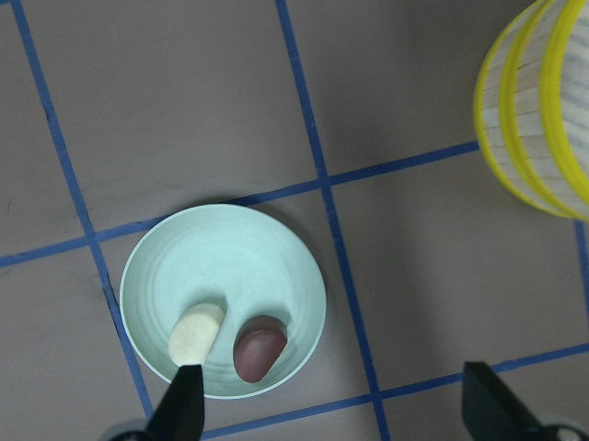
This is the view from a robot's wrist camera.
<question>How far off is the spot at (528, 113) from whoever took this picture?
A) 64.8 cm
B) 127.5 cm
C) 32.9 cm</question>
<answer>C</answer>
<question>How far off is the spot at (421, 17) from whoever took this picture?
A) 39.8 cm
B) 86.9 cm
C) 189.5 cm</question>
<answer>A</answer>
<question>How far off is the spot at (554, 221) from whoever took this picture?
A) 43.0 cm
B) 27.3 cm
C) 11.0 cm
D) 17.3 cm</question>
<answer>A</answer>
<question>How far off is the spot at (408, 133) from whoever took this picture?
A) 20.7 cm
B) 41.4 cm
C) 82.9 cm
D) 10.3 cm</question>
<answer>B</answer>
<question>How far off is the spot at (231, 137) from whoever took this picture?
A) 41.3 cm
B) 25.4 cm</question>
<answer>A</answer>
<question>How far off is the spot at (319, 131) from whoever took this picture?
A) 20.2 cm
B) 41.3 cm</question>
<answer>B</answer>
